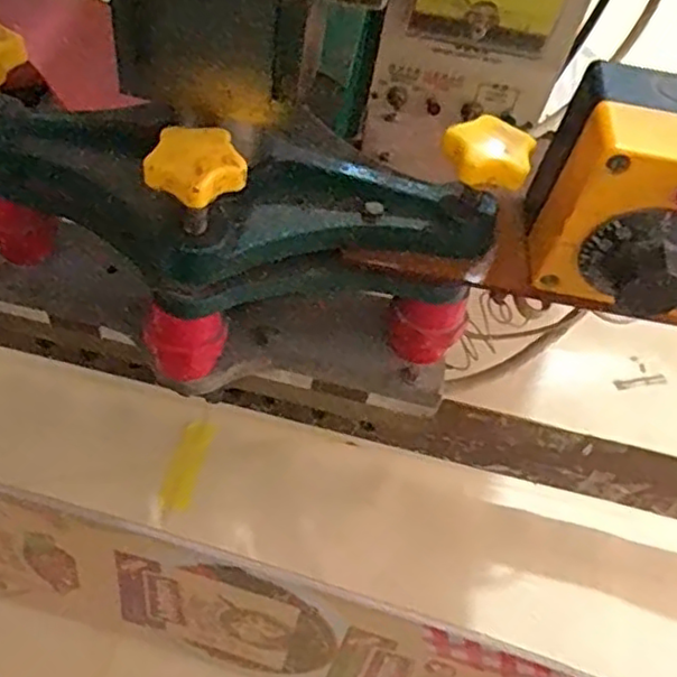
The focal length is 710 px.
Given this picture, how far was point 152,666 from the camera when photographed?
0.378m

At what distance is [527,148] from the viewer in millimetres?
300

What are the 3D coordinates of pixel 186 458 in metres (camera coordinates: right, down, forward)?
(-0.100, 0.078, 0.449)

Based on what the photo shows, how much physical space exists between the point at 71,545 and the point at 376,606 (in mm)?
146

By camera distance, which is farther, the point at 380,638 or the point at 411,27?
the point at 411,27

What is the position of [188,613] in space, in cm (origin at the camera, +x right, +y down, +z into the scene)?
(-7.5, 13.5, 34.1)

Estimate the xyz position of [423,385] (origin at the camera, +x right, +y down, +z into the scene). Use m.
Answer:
(0.041, 0.024, 0.372)

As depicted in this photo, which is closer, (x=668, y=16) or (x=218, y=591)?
(x=218, y=591)

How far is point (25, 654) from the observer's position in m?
0.377

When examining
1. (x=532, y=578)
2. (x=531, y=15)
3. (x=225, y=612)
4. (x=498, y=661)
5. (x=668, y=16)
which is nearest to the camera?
(x=498, y=661)

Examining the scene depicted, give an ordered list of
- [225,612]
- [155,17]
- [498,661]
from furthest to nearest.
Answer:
[225,612], [498,661], [155,17]

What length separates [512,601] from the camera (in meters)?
0.430

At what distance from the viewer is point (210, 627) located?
346mm

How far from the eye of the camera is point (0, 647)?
1.237 feet

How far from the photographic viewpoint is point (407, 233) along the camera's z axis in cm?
32.3

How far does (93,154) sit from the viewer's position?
0.350 m

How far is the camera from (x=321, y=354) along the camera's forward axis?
0.376 metres

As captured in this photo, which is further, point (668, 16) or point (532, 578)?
point (668, 16)

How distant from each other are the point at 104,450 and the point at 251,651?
0.176 m

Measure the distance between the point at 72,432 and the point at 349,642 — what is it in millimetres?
248

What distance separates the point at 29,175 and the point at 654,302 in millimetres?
298

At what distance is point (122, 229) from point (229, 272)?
4.32 inches

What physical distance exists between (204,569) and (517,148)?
22.2 cm
